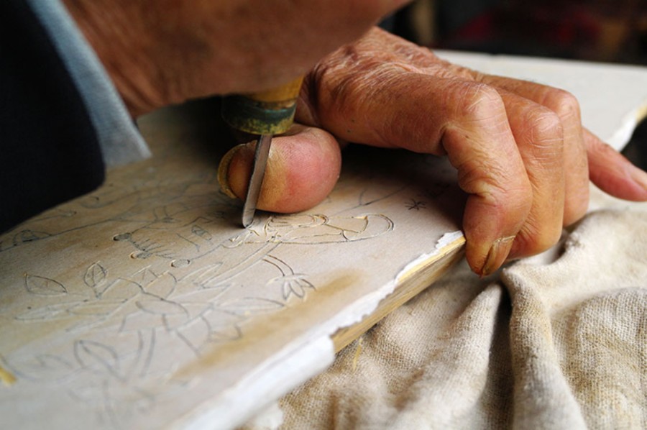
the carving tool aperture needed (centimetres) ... 1.8
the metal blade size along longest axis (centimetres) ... 3.0
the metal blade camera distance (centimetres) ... 28.1
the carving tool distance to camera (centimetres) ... 25.7
